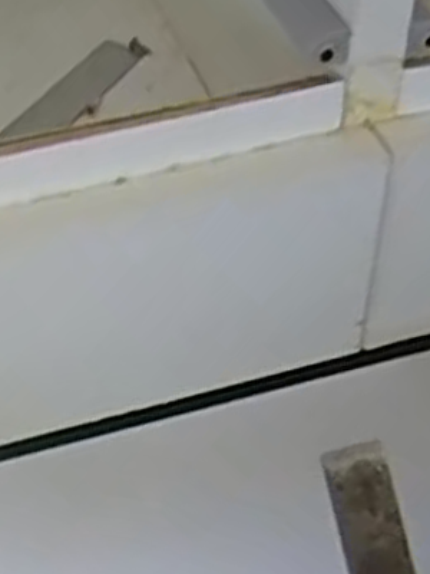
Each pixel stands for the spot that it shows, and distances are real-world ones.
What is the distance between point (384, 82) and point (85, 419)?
0.173 m

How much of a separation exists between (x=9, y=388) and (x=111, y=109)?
193mm

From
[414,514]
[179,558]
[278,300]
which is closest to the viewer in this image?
[278,300]

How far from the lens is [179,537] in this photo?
0.694m

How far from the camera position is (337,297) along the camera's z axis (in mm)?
425

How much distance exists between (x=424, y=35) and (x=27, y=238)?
0.154 meters

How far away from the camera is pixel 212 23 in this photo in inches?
22.54

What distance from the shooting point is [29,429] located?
398mm

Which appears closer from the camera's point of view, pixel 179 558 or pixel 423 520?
pixel 179 558

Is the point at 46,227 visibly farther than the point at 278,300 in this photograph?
No

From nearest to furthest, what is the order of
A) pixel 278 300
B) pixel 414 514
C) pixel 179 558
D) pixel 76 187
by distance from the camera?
pixel 76 187 < pixel 278 300 < pixel 179 558 < pixel 414 514

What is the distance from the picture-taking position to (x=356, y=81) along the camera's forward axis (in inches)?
14.38

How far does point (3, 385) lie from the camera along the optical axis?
0.385 meters

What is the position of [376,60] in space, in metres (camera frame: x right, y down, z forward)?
(0.056, -0.079, 0.364)

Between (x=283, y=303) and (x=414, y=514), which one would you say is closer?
(x=283, y=303)

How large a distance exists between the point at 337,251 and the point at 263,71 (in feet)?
0.502

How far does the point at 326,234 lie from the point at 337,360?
0.061 m

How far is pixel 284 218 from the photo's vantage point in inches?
15.85

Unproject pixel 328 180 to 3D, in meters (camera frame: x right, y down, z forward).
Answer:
(0.043, -0.040, 0.389)

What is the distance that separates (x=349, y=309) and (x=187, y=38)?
0.222m

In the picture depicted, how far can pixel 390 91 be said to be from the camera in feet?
1.225

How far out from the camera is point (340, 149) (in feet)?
1.245

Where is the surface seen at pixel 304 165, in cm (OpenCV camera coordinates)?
(3.3, -4.5, 38.5)
